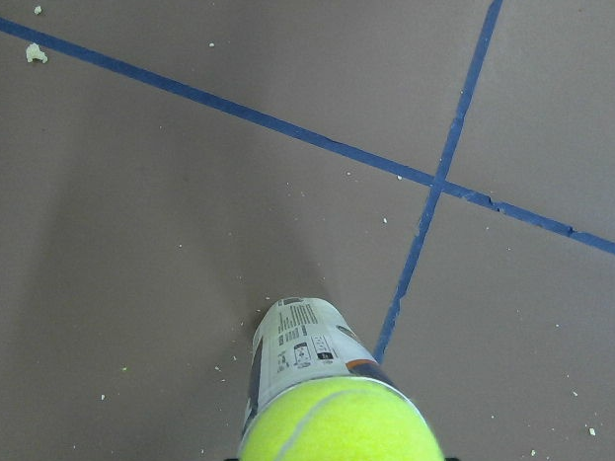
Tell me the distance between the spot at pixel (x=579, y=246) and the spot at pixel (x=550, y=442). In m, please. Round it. 0.18 metres
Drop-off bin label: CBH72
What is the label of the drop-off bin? CBH72
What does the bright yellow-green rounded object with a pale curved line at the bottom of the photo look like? It looks like a tennis ball.
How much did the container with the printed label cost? Can't tell from the photo
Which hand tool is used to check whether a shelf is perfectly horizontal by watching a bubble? A spirit level is used to check that a shelf is horizontal.
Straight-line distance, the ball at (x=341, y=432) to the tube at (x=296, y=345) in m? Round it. 0.07 metres
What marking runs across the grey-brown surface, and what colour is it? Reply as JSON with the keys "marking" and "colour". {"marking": "crossing lines", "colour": "blue"}
